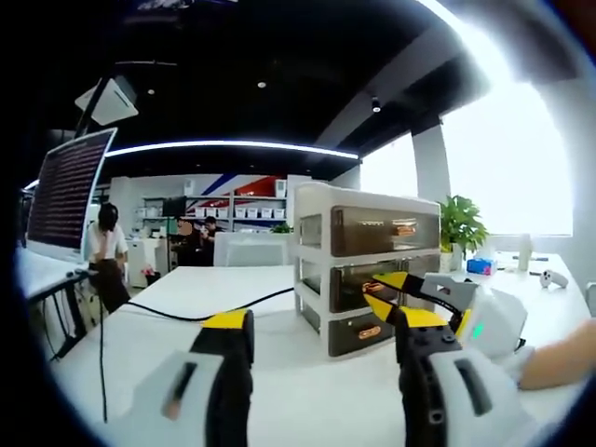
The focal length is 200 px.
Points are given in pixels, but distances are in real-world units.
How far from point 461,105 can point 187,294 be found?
10.172 feet

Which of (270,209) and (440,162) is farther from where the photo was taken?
(270,209)

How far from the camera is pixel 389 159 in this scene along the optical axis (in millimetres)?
3352

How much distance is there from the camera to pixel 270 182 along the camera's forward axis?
17.102 feet

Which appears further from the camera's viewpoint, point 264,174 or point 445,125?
point 264,174

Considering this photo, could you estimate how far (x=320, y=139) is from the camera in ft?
12.194

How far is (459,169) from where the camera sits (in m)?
1.957

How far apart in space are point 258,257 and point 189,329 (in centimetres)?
75.3

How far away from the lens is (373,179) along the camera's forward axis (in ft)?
12.680

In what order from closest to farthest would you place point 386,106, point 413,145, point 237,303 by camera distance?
point 237,303
point 386,106
point 413,145

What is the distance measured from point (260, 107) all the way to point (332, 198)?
10.762 feet

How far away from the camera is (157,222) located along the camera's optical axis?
3.831m

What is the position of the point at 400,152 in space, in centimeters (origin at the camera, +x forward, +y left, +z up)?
(303.8, -146.7, 135.6)

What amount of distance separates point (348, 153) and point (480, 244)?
382.2cm

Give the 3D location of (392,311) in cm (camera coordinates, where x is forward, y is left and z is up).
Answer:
(19.5, -8.4, -9.2)

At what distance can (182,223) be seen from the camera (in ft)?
10.871

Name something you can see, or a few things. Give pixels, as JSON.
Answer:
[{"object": "black cable", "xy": [179, 318]}, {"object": "monitor", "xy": [65, 191]}]

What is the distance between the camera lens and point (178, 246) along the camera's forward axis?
318.2 centimetres
